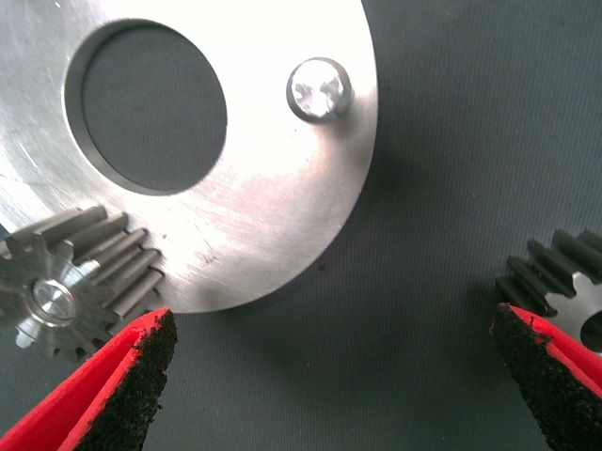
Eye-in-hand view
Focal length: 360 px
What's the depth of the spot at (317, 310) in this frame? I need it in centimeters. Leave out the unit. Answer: 13.0
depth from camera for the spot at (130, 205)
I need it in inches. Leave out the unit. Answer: 4.6
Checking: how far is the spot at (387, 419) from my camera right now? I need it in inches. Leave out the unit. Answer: 5.7
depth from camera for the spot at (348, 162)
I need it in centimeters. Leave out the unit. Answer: 10.6
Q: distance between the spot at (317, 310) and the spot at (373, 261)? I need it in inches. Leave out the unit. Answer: 1.1
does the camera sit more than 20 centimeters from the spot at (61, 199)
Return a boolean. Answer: false
